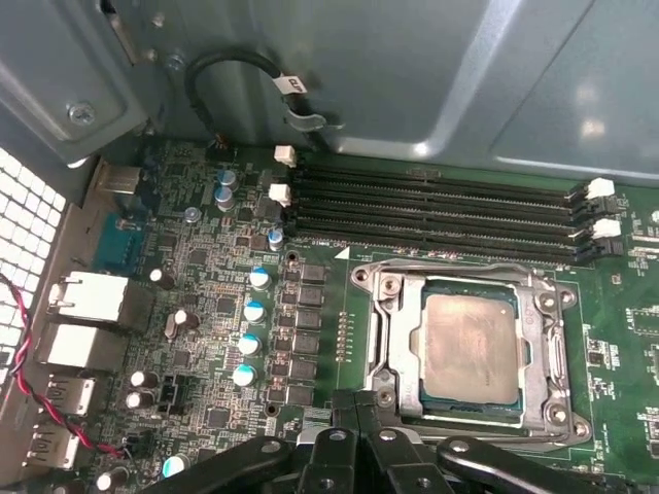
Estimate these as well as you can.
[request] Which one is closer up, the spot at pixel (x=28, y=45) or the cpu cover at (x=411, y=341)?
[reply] the spot at pixel (x=28, y=45)
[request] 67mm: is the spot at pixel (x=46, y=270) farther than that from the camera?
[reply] yes
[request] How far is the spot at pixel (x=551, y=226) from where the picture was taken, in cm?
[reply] 19.3cm
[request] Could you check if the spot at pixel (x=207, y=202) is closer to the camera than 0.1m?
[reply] no
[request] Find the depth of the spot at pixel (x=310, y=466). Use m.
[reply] 0.095m
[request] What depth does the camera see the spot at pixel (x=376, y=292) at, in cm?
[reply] 17.8cm
